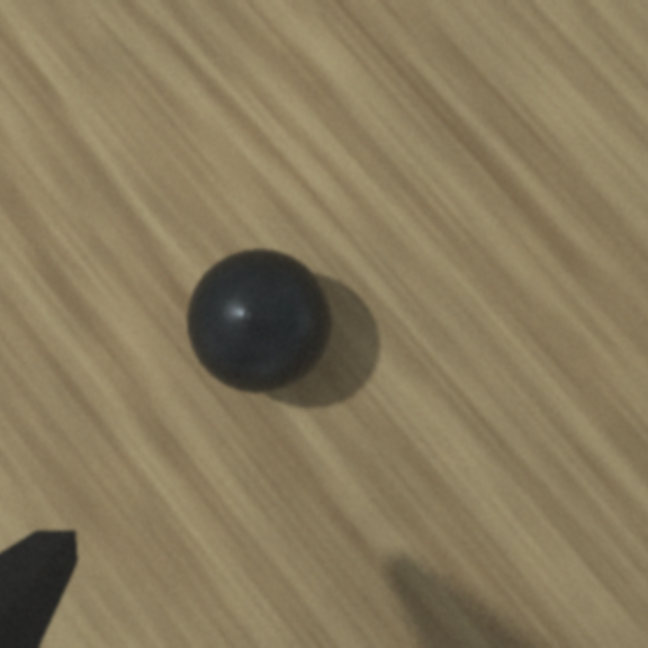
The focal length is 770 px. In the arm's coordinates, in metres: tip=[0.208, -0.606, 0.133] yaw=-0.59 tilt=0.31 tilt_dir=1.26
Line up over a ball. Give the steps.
Ball: pixel (260, 321)
Spot straight below the gripper: (392, 471)
Offset right in the picture: about -0.034 m
Offset up in the picture: about 0.041 m
Picture right, in the arm's axes = (cos(yaw), sin(yaw)) = (cos(-0.59), sin(-0.59)) = (0.831, -0.556)
Picture up, in the arm's axes = (-sin(yaw), cos(yaw)) = (0.556, 0.831)
Move = offset right * picture right + offset up * picture up = -0.034 * (0.831, -0.556) + 0.041 * (0.556, 0.831) = (-0.005, 0.053) m
Target = tip + move = (0.208, -0.606) + (-0.005, 0.053) = (0.203, -0.553) m
Length of the move = sqrt((-0.005)^2 + 0.053^2) = 0.053 m
Lined up to begin with (within 0.02 m)? 0.053 >= 0.02, so no
